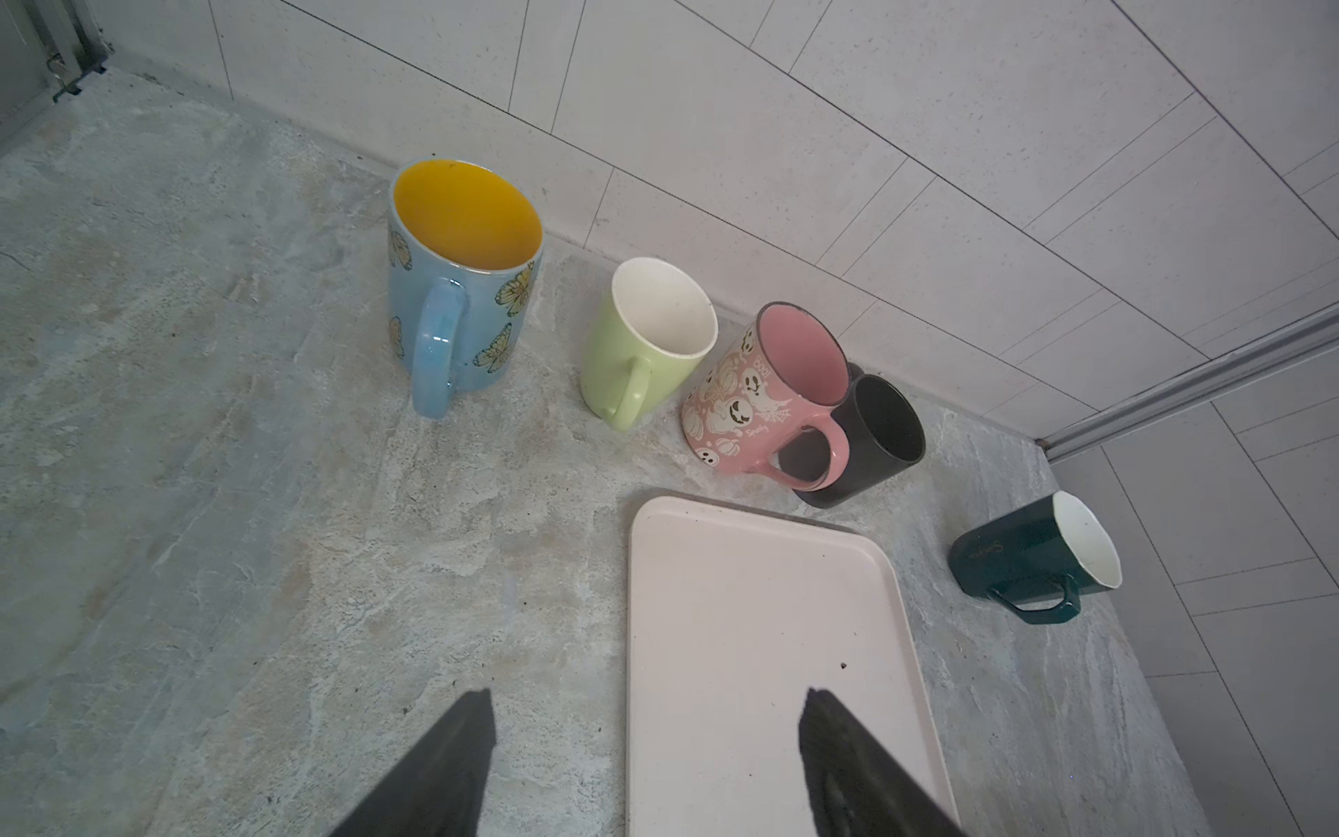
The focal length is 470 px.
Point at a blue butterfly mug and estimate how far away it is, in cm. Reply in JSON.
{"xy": [467, 231], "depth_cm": 30.8}
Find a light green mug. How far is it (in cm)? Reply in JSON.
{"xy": [662, 329], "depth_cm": 36.6}
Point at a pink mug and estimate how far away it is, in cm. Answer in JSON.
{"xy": [774, 388], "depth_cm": 32.6}
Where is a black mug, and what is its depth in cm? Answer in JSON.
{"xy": [872, 396], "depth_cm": 42.0}
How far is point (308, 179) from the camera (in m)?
0.366
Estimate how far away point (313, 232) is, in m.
0.349
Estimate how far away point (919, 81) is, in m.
0.375
